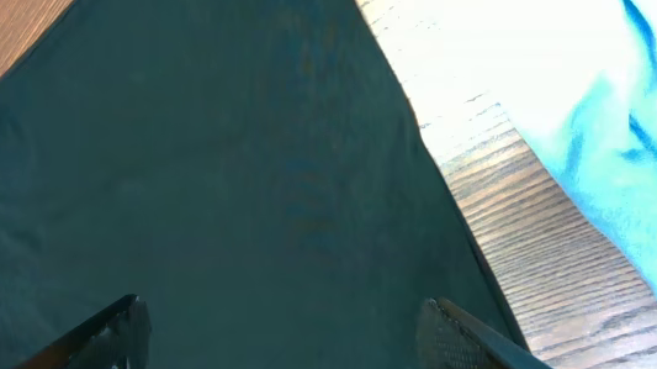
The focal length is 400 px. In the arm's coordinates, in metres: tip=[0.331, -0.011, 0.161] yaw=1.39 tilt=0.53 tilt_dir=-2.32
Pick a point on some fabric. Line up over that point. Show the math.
Fabric: at (570, 51)
Spot straight below the gripper: (405, 190)
Error right in the image ≈ 0.073 m
Error up in the image ≈ 0.075 m
Image right, in the arm's axes = (cos(yaw), sin(yaw)) = (cos(1.39), sin(1.39)) = (0.180, 0.984)
Image up, in the arm's axes = (-sin(yaw), cos(yaw)) = (-0.984, 0.180)
Move = error right * image right + error up * image up = 0.073 * (0.180, 0.984) + 0.075 * (-0.984, 0.180) = (-0.061, 0.085) m
Goal = tip + move = (0.331, -0.011) + (-0.061, 0.085) = (0.270, 0.074) m
Length of the move = sqrt((-0.061)^2 + 0.085^2) = 0.105 m
Already lined up (within 0.02 m)? 0.105 >= 0.02, so no
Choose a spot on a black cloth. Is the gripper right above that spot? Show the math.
Black cloth: at (185, 165)
Spot straight below the gripper: (405, 190)
Error right in the image ≈ -0.175 m
Error up in the image ≈ 0.002 m
Image right, in the arm's axes = (cos(yaw), sin(yaw)) = (cos(1.39), sin(1.39)) = (0.180, 0.984)
Image up, in the arm's axes = (-sin(yaw), cos(yaw)) = (-0.984, 0.180)
Move = error right * image right + error up * image up = -0.175 * (0.180, 0.984) + 0.002 * (-0.984, 0.180) = (-0.033, -0.172) m
Goal = tip + move = (0.331, -0.011) + (-0.033, -0.172) = (0.298, -0.183) m
Length of the move = sqrt((-0.033)^2 + (-0.172)^2) = 0.175 m
Lined up (within 0.02 m)? 0.175 >= 0.02, so no
